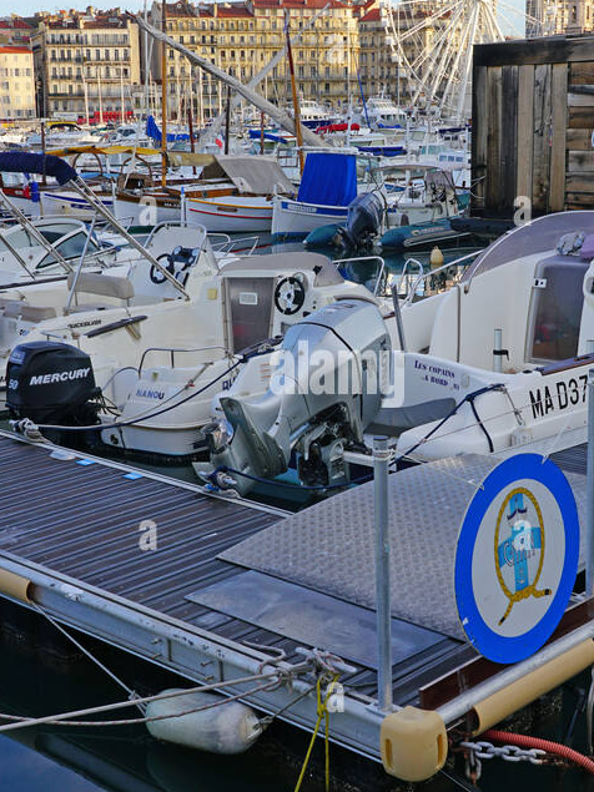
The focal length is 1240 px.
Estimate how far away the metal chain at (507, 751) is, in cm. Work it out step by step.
Edges: (457, 748), (546, 752)
Physical size ≈ 35.6 cm
Size in pixels = √((546 - 457)² + (752 - 748)²) = 89 px
Distance from the camera = focal length · physical size / size in pixels = 1240 · 35.6 / 89 = 496.0 cm
